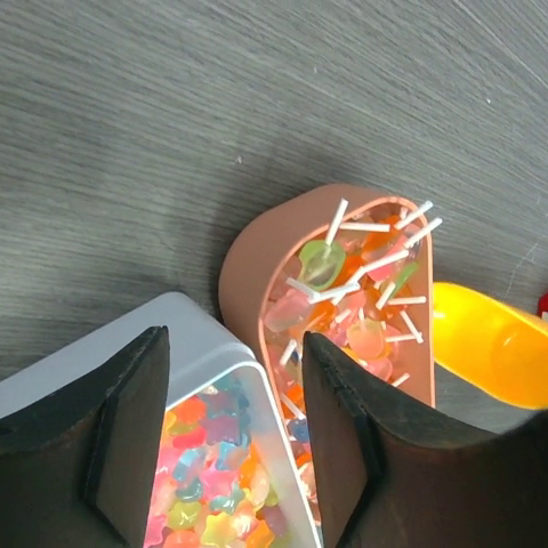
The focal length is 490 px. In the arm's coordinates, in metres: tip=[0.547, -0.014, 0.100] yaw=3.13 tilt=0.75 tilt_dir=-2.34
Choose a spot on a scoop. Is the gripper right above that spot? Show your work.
Scoop: pixel (502, 348)
Where the gripper would land: (139, 267)
Gap right in the picture ~ 0.233 m
Gap up in the picture ~ -0.089 m
Picture right, in the arm's axes = (cos(yaw), sin(yaw)) = (cos(3.13), sin(3.13)) = (-1.000, 0.012)
Picture up, in the arm's axes = (-sin(yaw), cos(yaw)) = (-0.012, -1.000)
Move = gap right * picture right + gap up * picture up = 0.233 * (-1.000, 0.012) + (-0.089) * (-0.012, -1.000) = (-0.232, 0.092) m
Target = tip + move = (0.547, -0.014) + (-0.232, 0.092) = (0.315, 0.078) m
Distance to move = sqrt((-0.232)**2 + 0.092**2) = 0.250 m
Lined up (within 0.02 m)? 0.250 >= 0.02, so no
